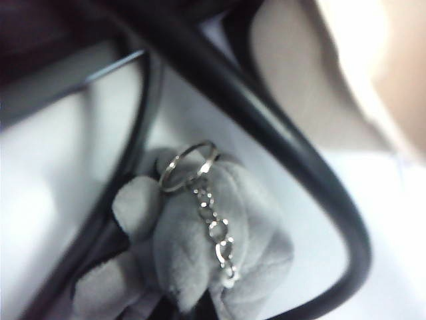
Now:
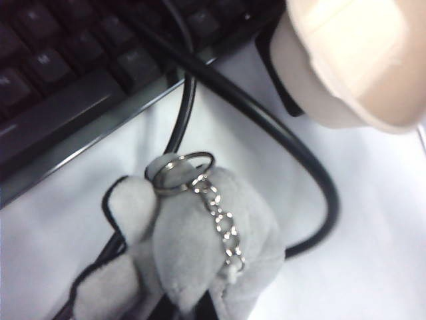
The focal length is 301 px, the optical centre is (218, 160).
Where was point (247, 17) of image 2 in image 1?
out of view
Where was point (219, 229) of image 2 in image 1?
moved
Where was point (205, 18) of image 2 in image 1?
out of view
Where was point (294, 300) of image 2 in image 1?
out of view
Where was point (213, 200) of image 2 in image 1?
moved
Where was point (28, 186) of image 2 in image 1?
out of view
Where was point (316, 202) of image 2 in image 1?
[298, 238]
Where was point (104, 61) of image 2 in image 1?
out of view
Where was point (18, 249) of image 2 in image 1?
out of view
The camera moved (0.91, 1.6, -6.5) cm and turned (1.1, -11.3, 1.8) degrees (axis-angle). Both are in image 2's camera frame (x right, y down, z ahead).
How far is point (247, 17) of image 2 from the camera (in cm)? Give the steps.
Match in image 1: out of view, so can't triangulate
Estimated depth ≈ 19.9 cm
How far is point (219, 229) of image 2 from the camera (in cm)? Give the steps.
Match in image 1: it moved, so can't triangulate
Estimated depth ≈ 9.3 cm
